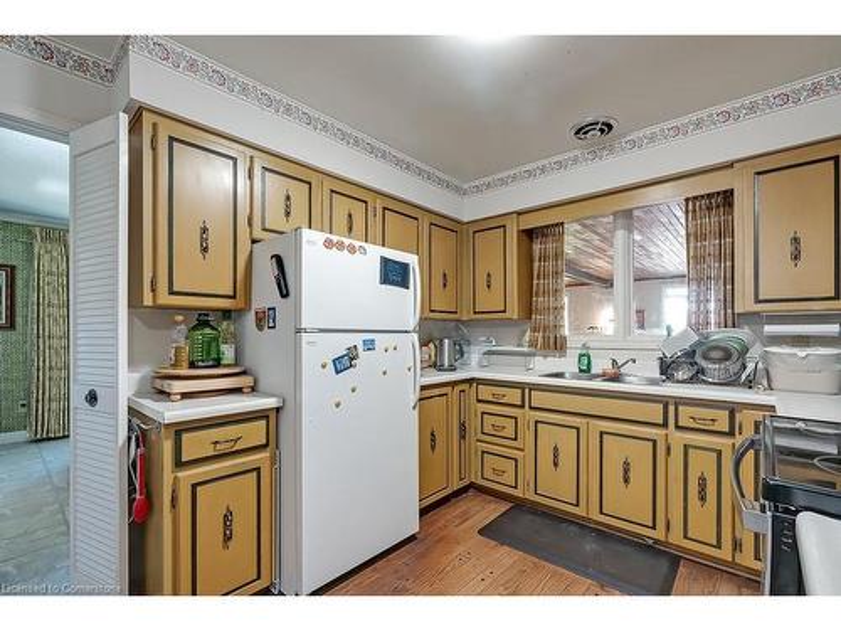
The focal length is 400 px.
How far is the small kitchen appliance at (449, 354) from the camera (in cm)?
317.6
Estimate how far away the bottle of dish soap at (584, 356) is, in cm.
285.5
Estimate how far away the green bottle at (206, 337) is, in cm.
194.4
